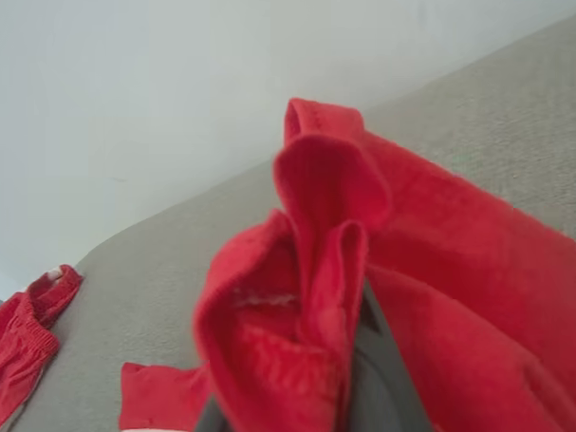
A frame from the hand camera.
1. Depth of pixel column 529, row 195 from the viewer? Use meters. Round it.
about 0.22 m
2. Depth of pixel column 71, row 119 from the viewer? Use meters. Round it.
about 0.71 m
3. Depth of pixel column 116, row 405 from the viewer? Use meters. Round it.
about 0.34 m
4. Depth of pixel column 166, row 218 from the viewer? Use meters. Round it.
about 0.53 m
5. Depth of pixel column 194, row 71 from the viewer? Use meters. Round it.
about 0.58 m
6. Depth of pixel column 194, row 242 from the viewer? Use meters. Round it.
about 0.43 m
